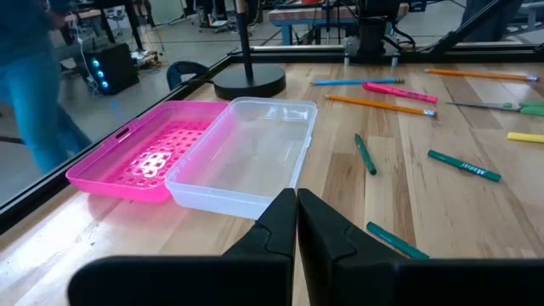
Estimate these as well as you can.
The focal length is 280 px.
**Question:** Should the gripper head right in the camera's view if it wants to get sideways closer to the green crayon located at (x=456, y=162)?
**Answer:** yes

**Question:** If a banner gradually covered the image from the bottom up, which of the green crayon located at (x=456, y=162) or the teal pencil located at (x=412, y=251) would be hidden first?
**Answer:** the teal pencil

